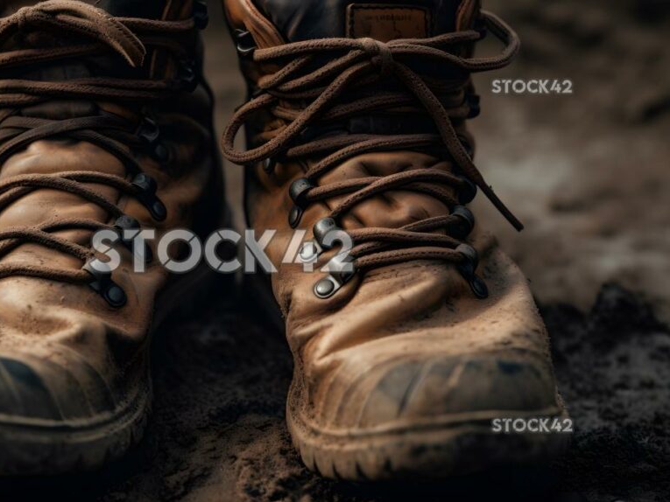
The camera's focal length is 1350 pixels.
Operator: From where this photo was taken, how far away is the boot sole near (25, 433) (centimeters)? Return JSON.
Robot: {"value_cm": 53.3}
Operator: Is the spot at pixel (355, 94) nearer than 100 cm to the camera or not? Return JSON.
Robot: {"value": true}
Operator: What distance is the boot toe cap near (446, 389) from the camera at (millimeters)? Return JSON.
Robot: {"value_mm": 524}
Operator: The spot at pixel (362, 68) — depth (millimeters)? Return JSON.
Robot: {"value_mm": 605}
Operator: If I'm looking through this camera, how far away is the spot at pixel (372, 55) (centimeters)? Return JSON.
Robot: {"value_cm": 60.1}
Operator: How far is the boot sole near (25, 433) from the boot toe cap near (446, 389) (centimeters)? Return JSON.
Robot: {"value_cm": 16.6}
